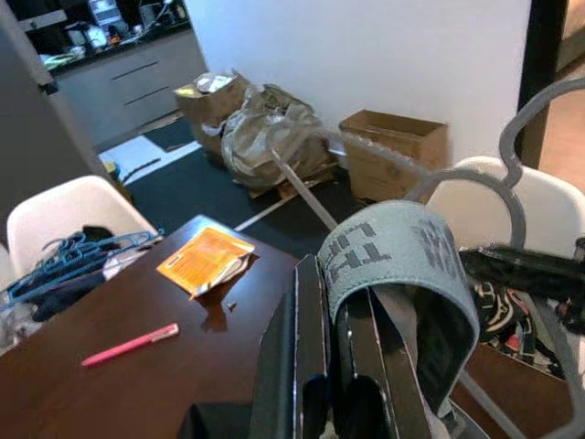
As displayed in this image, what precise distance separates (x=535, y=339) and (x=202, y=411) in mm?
561

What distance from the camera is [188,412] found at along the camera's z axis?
1.046 feet

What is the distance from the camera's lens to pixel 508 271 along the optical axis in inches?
10.34

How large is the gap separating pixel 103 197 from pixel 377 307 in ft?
3.416

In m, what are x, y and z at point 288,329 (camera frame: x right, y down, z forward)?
(-0.001, 0.022, 0.073)

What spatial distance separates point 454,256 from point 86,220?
1.048 metres

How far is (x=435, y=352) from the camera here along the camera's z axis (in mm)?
101

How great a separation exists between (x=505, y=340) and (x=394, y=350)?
2.205 ft

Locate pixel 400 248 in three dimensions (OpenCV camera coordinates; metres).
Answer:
(0.023, 0.006, 0.082)

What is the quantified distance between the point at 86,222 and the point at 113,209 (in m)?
0.074

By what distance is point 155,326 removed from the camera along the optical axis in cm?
55.1

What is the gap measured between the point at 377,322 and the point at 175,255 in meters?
0.651

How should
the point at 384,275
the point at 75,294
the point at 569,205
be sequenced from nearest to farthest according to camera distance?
1. the point at 384,275
2. the point at 569,205
3. the point at 75,294

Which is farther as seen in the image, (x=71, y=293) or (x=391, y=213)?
(x=71, y=293)

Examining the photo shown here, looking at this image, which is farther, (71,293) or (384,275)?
(71,293)

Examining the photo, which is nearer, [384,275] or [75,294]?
[384,275]

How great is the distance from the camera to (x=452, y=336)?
3.71 inches

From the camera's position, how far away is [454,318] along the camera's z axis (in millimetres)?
91

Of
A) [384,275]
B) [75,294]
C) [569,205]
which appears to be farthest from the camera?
[75,294]

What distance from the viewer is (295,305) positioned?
0.078 meters

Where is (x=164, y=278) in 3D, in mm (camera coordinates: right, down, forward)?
(-226, 102, 640)

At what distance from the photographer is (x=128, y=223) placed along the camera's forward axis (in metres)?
0.981

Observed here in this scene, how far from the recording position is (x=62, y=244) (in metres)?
0.925
